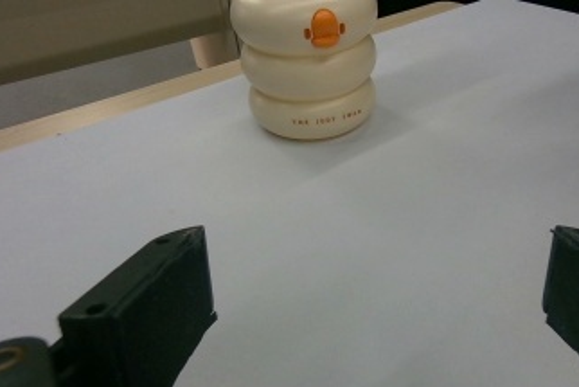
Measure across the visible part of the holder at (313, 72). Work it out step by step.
True size ≈ 9.6 cm
Edge pixels: (241, 70), (373, 70)
Size in pixels = 373 - 241 = 132 px
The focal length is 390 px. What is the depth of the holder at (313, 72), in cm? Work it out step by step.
Depth = focal length * true size / size in pixels = 390 * 9.6 / 132 = 28.4 cm
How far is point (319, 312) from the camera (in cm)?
19.6
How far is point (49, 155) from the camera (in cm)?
30.3
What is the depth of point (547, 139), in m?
0.302
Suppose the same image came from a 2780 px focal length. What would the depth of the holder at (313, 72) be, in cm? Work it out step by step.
Depth = focal length * true size / size in pixels = 2780 * 9.6 / 132 = 202.2 cm
